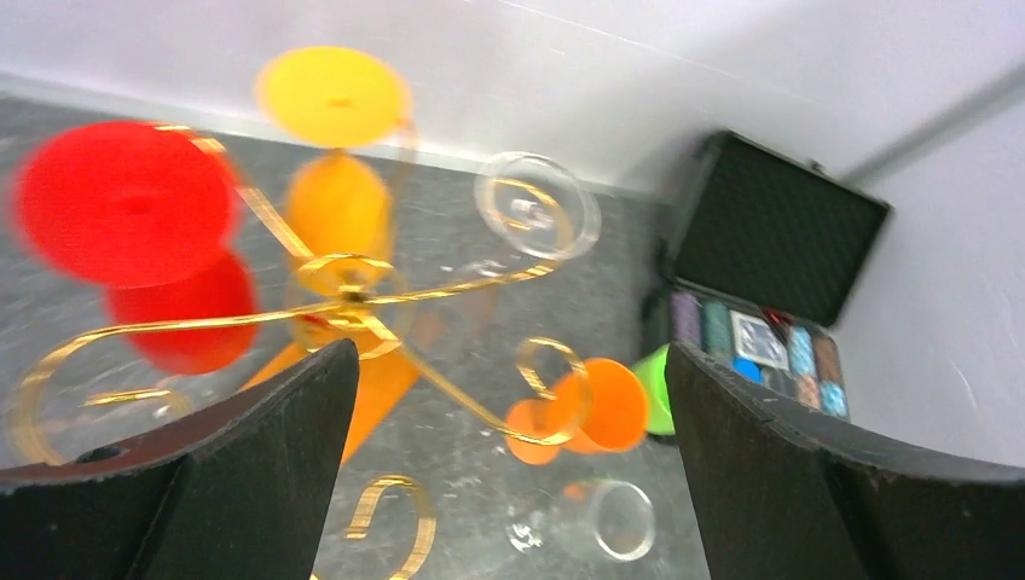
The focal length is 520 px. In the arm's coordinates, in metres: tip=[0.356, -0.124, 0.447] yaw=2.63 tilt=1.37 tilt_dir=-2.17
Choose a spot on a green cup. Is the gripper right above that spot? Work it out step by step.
Green cup: pixel (649, 369)
Spot straight below the gripper: (347, 496)
Offset right in the picture ≈ 0.254 m
Offset up in the picture ≈ 0.113 m
Picture right, in the arm's axes = (cos(yaw), sin(yaw)) = (cos(2.63), sin(2.63)) = (-0.872, 0.490)
Picture up, in the arm's axes = (-sin(yaw), cos(yaw)) = (-0.490, -0.872)
Move = offset right * picture right + offset up * picture up = 0.254 * (-0.872, 0.490) + 0.113 * (-0.490, -0.872) = (-0.277, 0.026) m
Goal = tip + move = (0.356, -0.124) + (-0.277, 0.026) = (0.079, -0.098) m
Length of the move = sqrt((-0.277)^2 + 0.026^2) = 0.278 m
Lined up (within 0.02 m)? 0.278 >= 0.02, so no
